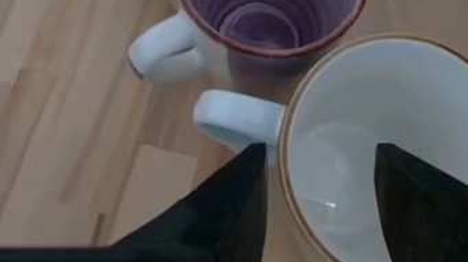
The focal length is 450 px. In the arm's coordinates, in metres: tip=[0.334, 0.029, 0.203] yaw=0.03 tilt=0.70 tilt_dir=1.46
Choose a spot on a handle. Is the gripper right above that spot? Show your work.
Handle: at (238, 118)
Going straight down, the gripper lands at: (303, 191)
Offset right in the image ≈ -0.023 m
Offset up in the image ≈ 0.030 m
Image right, in the arm's axes = (cos(yaw), sin(yaw)) = (cos(0.03), sin(0.03)) = (1.000, 0.030)
Image up, in the arm's axes = (-sin(yaw), cos(yaw)) = (-0.030, 1.000)
Move = offset right × image right + offset up × image up = -0.023 × (1.000, 0.030) + 0.030 × (-0.030, 1.000) = (-0.024, 0.029) m
New position = tip + move = (0.334, 0.029) + (-0.024, 0.029) = (0.310, 0.058) m
Distance to move = √((-0.024)² + 0.029²) = 0.038 m
Lined up (within 0.02 m)? 0.038 ≥ 0.02, so no
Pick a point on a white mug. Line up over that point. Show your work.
White mug: at (439, 109)
Going straight down, the gripper lands at: (303, 191)
Offset right in the image ≈ 0.063 m
Offset up in the image ≈ 0.038 m
Image right, in the arm's axes = (cos(yaw), sin(yaw)) = (cos(0.03), sin(0.03)) = (1.000, 0.030)
Image up, in the arm's axes = (-sin(yaw), cos(yaw)) = (-0.030, 1.000)
Move = offset right × image right + offset up × image up = 0.063 × (1.000, 0.030) + 0.038 × (-0.030, 1.000) = (0.062, 0.040) m
New position = tip + move = (0.334, 0.029) + (0.062, 0.040) = (0.396, 0.069) m
Distance to move = √(0.062² + 0.040²) = 0.074 m
Already lined up (within 0.02 m)? 0.074 ≥ 0.02, so no
